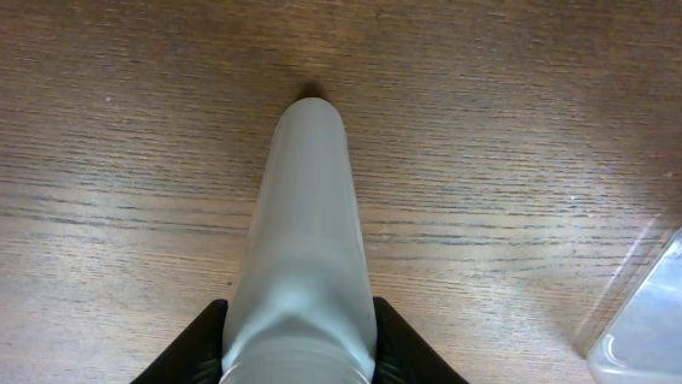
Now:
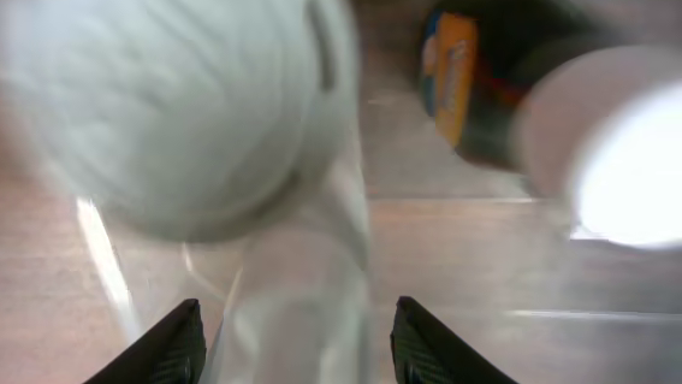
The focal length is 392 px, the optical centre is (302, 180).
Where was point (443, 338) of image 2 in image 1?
on the gripper
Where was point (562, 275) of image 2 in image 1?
out of view
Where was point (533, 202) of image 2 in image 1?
out of view
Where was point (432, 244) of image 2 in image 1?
out of view
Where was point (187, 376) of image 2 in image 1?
on the gripper
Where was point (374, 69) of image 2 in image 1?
out of view
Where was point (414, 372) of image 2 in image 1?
on the gripper
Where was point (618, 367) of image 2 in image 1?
out of view
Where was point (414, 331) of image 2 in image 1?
on the gripper
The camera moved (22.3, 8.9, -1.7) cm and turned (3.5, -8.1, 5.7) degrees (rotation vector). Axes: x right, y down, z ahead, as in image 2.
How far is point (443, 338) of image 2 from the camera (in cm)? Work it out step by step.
In image 1: it moves with the camera, so can't triangulate
Depth by eye ≈ 7.1 cm
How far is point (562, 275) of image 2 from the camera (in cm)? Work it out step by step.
In image 1: out of view, so can't triangulate
Depth by eye ≈ 20.4 cm
